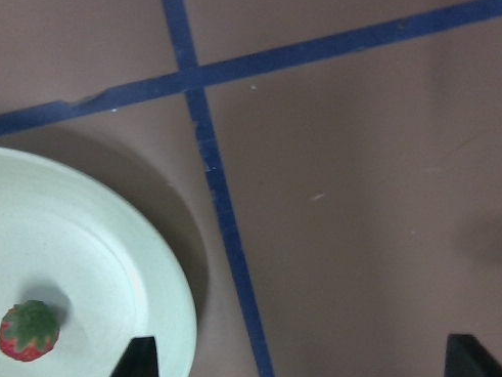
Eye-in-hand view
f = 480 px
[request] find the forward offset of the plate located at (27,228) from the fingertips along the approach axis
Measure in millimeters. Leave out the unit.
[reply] 94
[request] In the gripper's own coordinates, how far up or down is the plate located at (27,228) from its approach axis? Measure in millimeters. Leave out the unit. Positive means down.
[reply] -20
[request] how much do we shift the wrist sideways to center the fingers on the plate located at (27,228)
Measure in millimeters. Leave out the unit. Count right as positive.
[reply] -139
